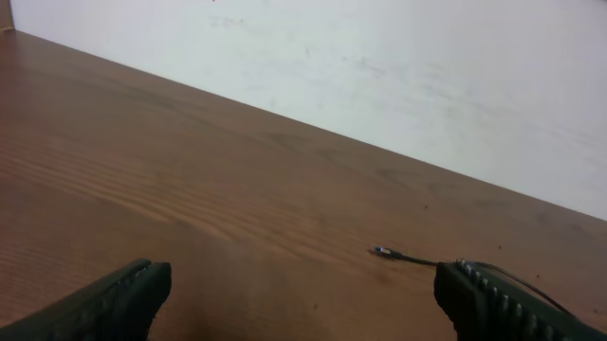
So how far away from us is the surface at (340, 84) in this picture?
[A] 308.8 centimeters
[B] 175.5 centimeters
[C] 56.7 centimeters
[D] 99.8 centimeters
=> C
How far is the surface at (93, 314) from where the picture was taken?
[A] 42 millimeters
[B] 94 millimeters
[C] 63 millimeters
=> C
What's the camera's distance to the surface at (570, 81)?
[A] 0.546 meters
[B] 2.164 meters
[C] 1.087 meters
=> A
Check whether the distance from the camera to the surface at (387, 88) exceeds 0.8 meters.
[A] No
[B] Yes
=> A
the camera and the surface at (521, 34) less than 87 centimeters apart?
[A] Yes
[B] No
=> A
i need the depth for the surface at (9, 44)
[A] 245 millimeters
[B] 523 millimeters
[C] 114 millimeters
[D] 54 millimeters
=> B
